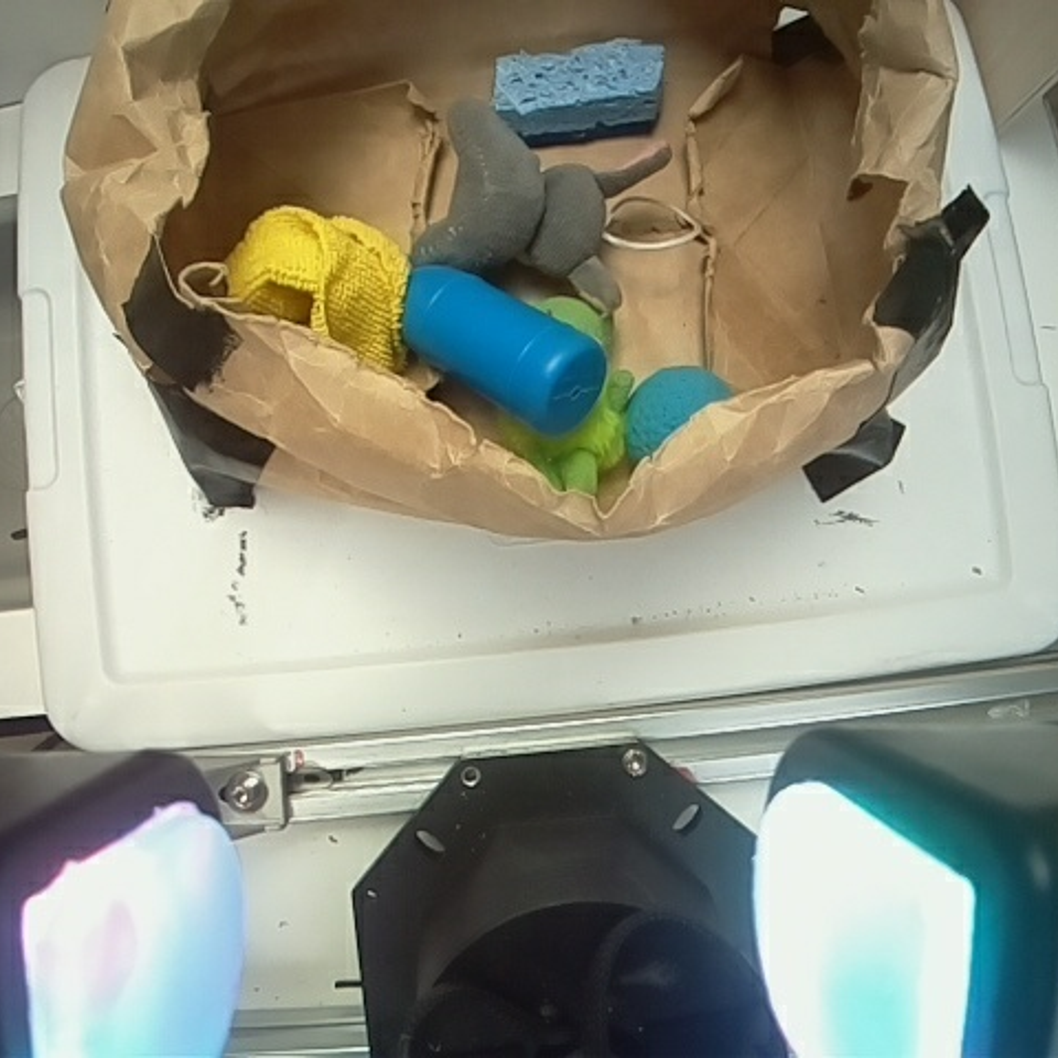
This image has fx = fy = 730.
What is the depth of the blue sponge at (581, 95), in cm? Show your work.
Physical size: about 3.3 cm
Edge pixels: (575, 50), (588, 142)
Size in pixels = sqrt((588 - 575)^2 + (142 - 50)^2) = 93 px
Depth = focal length * physical size / size in pixels = 730 * 3.3 / 93 = 25.9 cm
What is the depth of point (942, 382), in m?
0.28
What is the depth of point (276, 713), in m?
0.28
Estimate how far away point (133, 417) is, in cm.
28.6
